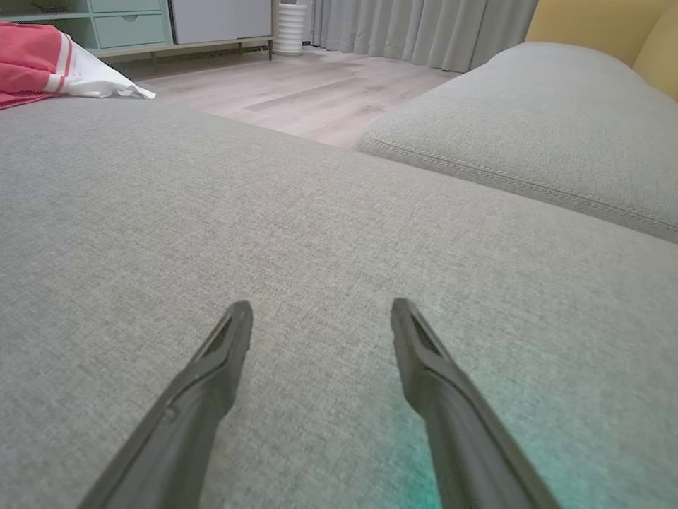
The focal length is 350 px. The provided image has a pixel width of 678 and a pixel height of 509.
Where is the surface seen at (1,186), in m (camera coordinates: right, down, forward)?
(-0.184, -0.038, 0.176)

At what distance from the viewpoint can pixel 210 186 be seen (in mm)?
196

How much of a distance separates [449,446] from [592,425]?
67mm

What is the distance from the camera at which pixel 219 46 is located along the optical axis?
2640mm

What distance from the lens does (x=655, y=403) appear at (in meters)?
0.110

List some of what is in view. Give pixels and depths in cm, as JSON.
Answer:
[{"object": "pale green cabinet", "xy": [132, 25], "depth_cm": 181.3}]

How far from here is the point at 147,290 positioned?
0.405 feet

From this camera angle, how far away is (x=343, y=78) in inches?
98.60

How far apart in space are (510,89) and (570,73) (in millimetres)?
420

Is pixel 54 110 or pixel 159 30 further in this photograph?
pixel 159 30

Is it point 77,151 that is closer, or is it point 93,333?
point 93,333

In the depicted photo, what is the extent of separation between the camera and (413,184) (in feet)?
0.800

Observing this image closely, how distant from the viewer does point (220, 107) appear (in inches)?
66.17

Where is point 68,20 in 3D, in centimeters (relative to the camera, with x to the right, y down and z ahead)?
(-132.3, -115.1, 165.6)

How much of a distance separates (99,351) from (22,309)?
0.126ft

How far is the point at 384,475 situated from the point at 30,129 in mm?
332

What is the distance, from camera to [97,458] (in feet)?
0.255

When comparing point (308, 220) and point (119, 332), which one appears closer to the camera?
point (119, 332)
